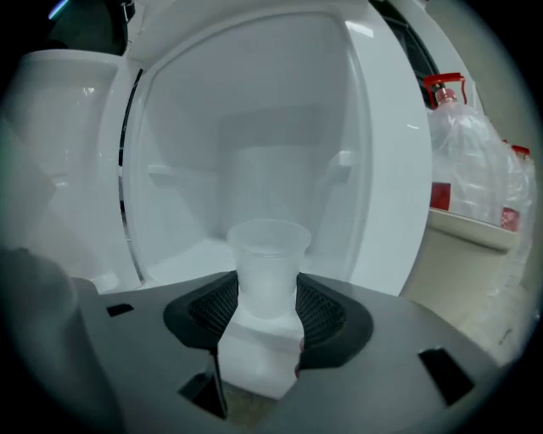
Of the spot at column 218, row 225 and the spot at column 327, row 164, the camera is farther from the spot at column 218, row 225.
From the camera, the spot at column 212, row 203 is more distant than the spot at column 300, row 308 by 201 millimetres.
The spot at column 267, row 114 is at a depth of 202 millimetres.
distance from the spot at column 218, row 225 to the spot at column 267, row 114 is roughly 263 millimetres
